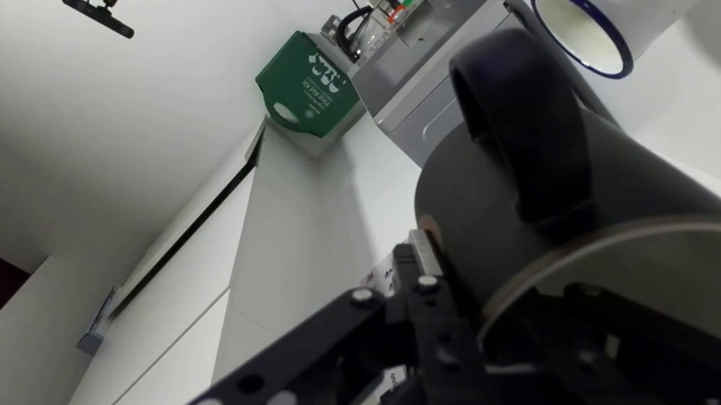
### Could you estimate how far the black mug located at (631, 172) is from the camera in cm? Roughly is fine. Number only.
12

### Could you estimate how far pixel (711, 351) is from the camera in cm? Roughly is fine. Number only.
10

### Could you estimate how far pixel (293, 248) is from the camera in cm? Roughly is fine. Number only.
101

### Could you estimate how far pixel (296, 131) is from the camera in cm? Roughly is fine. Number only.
151

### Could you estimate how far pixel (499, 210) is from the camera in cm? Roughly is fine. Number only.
13

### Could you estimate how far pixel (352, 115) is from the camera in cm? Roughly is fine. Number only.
152

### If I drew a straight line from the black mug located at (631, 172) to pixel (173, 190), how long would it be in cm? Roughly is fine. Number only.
156

